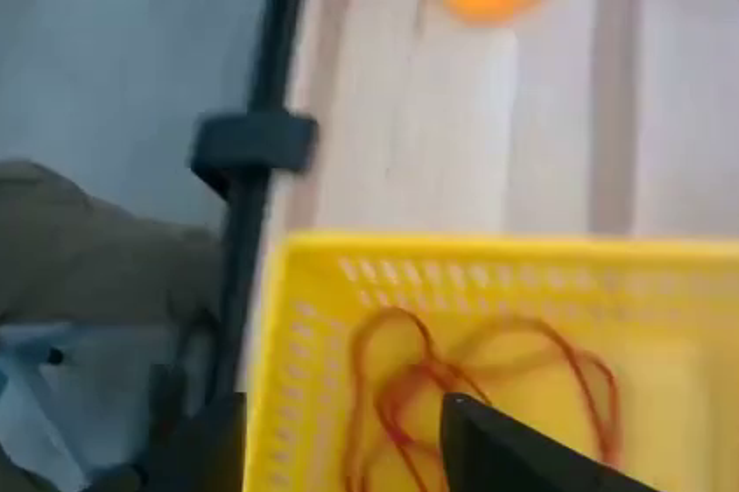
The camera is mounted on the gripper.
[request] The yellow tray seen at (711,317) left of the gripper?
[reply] no
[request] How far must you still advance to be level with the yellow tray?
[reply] 6.2cm
